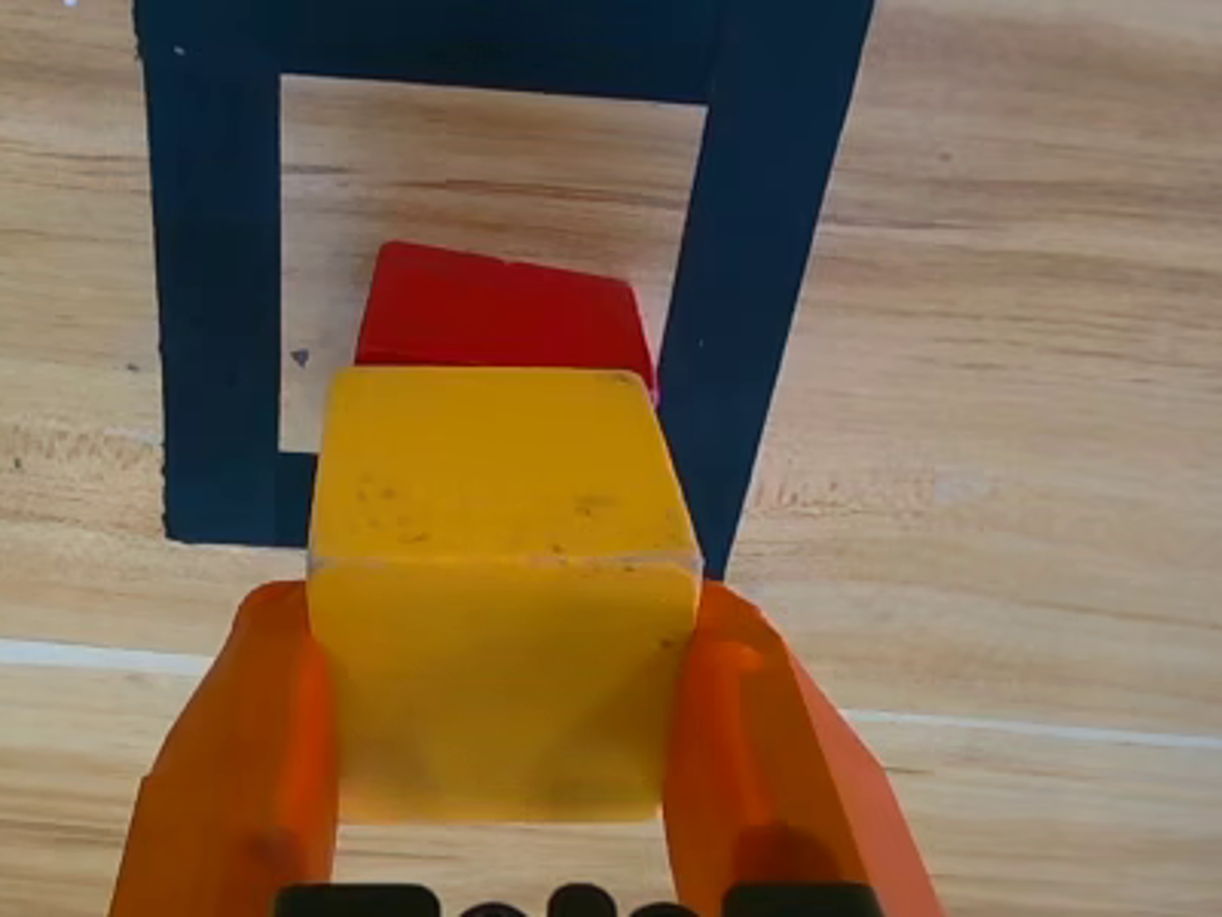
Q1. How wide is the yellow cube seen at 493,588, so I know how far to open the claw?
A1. 4.1 cm

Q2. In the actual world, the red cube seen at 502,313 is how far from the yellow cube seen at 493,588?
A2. 6.4 cm

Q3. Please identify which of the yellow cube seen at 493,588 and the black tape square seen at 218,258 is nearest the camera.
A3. the yellow cube

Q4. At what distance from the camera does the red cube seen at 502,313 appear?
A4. 17.6 cm

